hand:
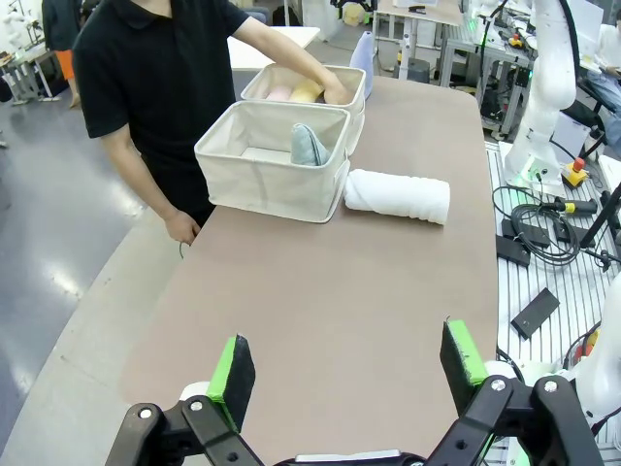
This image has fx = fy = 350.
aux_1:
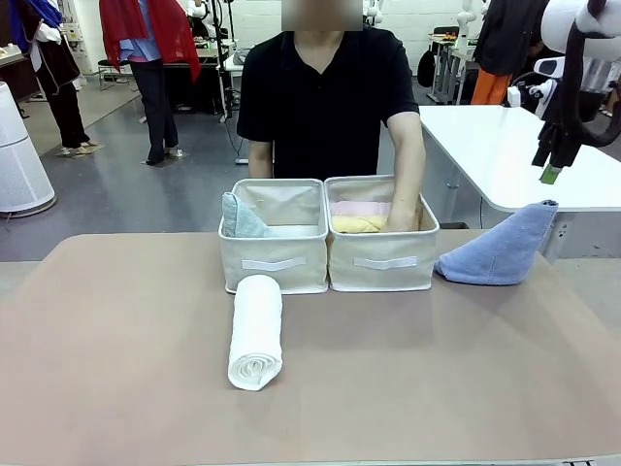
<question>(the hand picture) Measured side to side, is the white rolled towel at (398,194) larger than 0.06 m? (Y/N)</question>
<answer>Y</answer>
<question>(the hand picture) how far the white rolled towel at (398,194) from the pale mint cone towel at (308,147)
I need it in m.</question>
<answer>0.198 m</answer>
